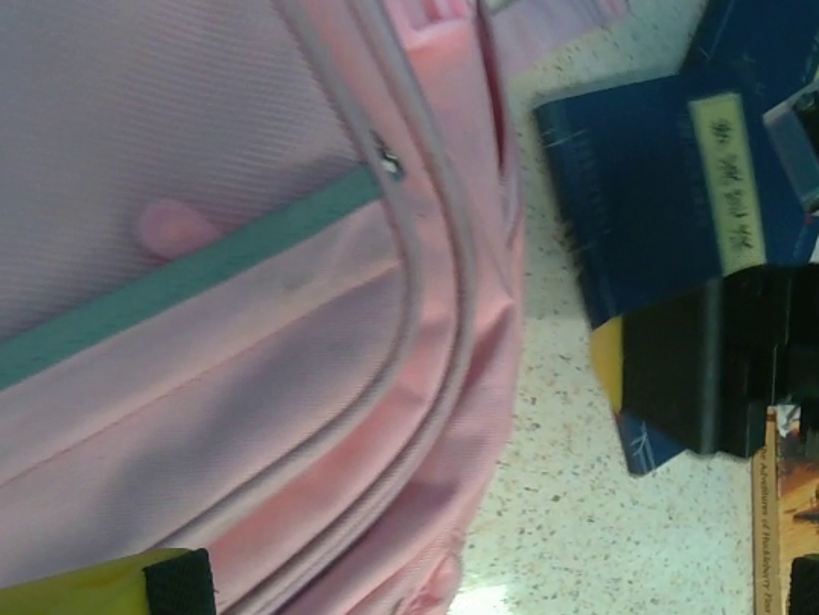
Find a dark blue book and give the pixel.
Answer: (670, 200)
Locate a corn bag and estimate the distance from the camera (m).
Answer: I don't see a corn bag.
